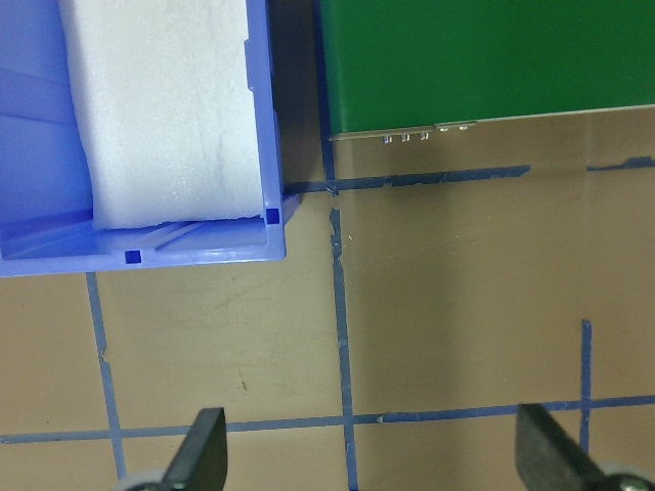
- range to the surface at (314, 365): 18.8 inches
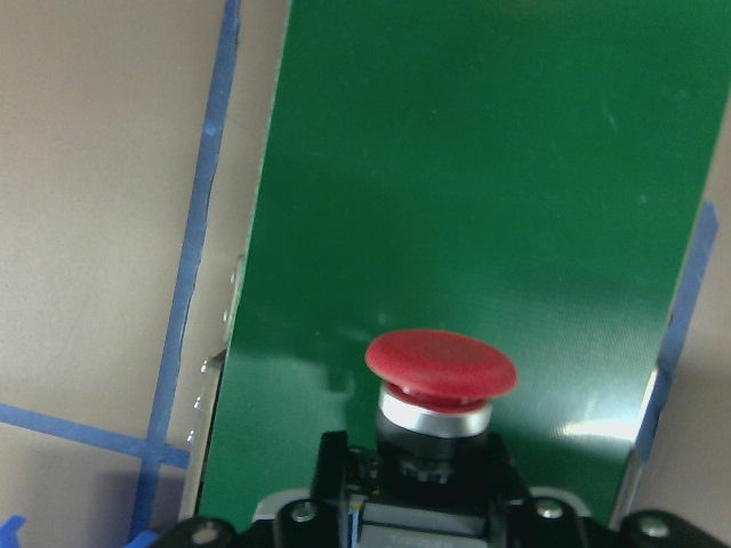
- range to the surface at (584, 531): 4.0 inches
